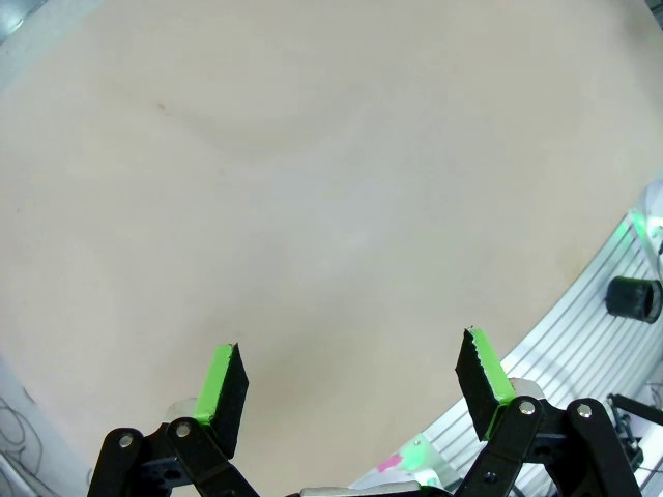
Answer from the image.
| distance from camera to the surface at (609, 455) | 0.065 meters |
| closer to viewer the surface at (441, 408) vs the surface at (120, 375) | The surface at (120, 375) |
| camera depth of the surface at (423, 146) | 0.370 meters |
| the surface at (374, 382) distance from lens | 0.367 meters |
| viewer distance to the surface at (170, 228) | 0.334 meters |
| the surface at (7, 287) distance from lens | 0.303 meters |
| dist the surface at (170, 228) to the surface at (120, 375) | 0.160 meters |
| range the surface at (609, 455) to the surface at (441, 408) | 0.342 meters |
